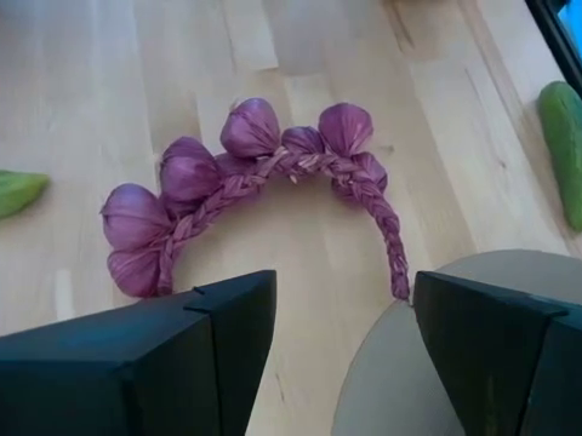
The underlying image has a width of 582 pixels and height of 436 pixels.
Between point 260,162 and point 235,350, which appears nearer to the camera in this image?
point 235,350

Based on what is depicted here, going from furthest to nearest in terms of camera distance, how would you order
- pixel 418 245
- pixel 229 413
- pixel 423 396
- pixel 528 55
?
pixel 528 55
pixel 418 245
pixel 423 396
pixel 229 413

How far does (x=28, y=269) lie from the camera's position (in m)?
0.346

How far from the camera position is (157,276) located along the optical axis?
309 mm

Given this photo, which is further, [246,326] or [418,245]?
[418,245]

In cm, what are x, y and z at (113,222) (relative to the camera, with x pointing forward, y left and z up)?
(28.7, 12.7, -0.3)

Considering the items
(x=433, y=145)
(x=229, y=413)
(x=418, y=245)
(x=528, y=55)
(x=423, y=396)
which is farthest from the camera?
(x=528, y=55)

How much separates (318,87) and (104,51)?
0.757ft

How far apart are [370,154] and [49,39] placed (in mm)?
362

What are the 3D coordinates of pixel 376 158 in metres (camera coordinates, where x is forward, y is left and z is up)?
(0.398, -0.088, 0.061)

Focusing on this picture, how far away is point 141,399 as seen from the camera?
0.043 m

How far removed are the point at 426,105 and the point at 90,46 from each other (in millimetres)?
367

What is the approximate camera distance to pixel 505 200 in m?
0.387

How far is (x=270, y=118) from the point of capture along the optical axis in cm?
32.4

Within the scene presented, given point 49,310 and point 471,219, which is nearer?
point 49,310

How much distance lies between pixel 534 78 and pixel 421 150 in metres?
0.184

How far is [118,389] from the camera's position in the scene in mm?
40

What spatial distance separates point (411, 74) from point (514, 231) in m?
0.205

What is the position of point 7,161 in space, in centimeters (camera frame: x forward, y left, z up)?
(38.0, 26.4, 5.3)

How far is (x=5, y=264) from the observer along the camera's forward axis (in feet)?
1.137

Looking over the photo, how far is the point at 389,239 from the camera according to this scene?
0.311 m

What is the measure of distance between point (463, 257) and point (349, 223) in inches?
4.45

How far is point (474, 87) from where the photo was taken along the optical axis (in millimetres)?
436
